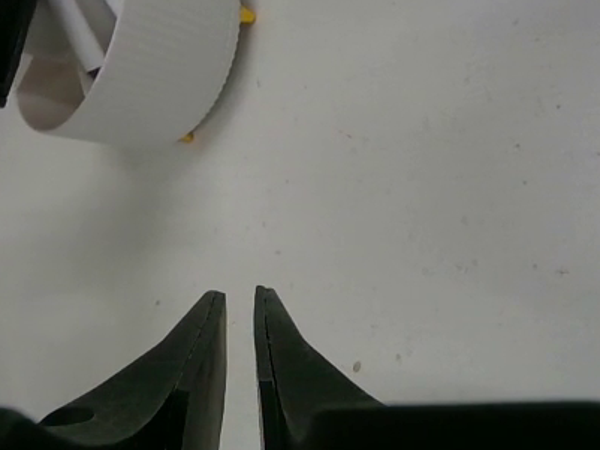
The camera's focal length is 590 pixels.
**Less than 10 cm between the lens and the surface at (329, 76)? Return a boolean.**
False

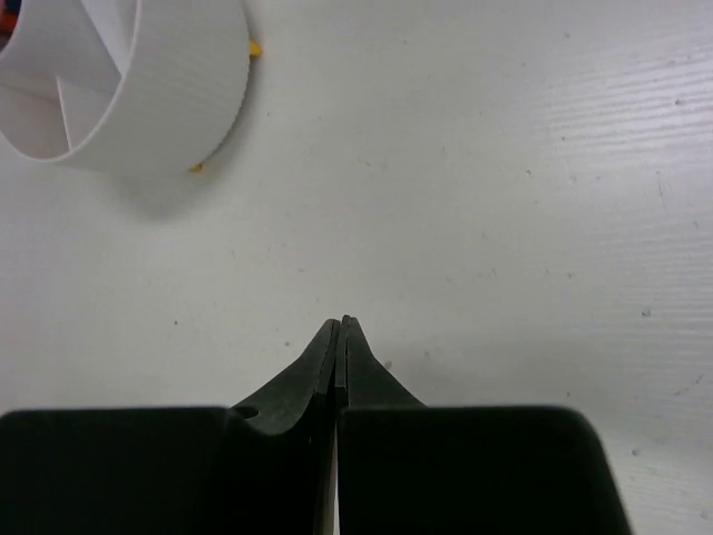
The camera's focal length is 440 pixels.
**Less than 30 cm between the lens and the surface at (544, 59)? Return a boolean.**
True

